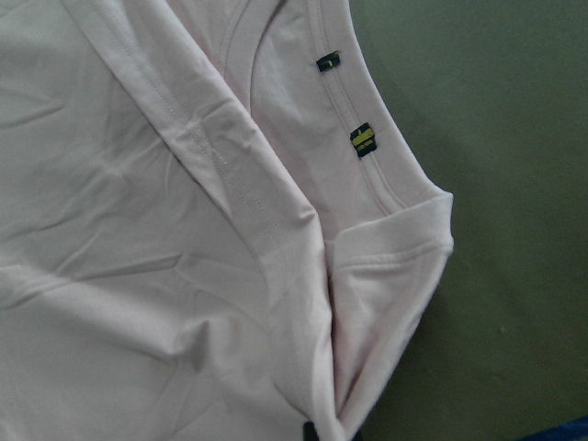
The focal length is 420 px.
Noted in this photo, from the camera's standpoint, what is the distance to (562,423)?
0.692 feet

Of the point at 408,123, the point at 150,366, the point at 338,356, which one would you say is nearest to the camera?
the point at 338,356

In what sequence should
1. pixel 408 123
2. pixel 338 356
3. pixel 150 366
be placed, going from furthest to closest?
pixel 150 366, pixel 408 123, pixel 338 356

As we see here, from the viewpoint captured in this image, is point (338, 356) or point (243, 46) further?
point (243, 46)

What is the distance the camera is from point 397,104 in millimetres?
222

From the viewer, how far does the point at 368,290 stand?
0.201m

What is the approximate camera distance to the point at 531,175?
0.211 meters

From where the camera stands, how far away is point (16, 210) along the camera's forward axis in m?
0.265

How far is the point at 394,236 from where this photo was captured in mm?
203

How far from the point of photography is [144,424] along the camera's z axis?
244 mm

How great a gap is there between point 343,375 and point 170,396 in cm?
11.0

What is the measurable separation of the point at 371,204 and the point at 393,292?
48 millimetres

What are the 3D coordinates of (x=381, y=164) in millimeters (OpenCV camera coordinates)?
(45, -28, 221)

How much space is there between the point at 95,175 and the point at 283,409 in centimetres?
17.2

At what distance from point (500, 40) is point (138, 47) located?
19.7 cm

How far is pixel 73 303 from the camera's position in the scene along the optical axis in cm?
25.3

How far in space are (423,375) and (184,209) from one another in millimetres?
159

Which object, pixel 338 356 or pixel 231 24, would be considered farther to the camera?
pixel 231 24

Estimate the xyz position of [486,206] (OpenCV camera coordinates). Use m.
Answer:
(0.097, -0.007, 0.215)

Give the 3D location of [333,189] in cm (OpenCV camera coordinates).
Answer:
(2.0, -1.6, 22.9)

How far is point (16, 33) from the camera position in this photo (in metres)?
0.262

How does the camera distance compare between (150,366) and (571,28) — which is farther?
(150,366)

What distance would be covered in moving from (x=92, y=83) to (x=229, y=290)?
5.84 inches
